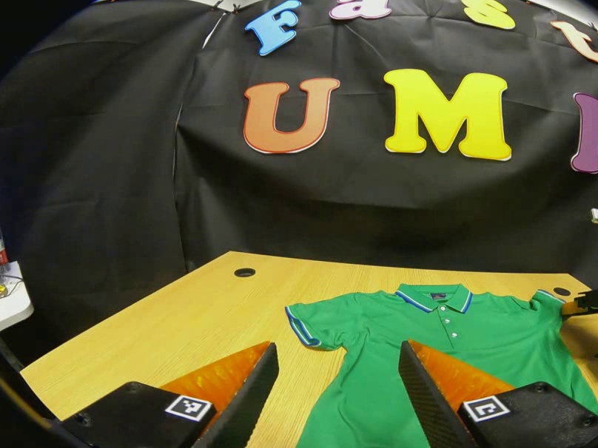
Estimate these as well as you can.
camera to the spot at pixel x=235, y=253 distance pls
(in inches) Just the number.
30.4
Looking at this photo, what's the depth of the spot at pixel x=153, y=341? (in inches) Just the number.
12.5
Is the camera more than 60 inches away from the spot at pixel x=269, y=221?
no
